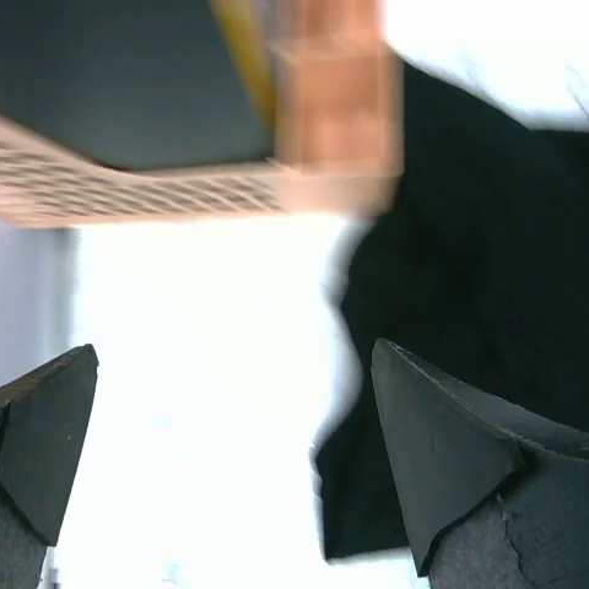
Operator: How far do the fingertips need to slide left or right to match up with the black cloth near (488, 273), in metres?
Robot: With respect to the gripper tips, the lateral displacement of the black cloth near (488, 273) is 0.166 m to the right.
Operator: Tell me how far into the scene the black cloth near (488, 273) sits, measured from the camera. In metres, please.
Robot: The distance from the camera to the black cloth near (488, 273) is 0.312 m.
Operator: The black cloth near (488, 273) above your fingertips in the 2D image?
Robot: Yes.
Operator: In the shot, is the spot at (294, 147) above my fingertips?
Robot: Yes.
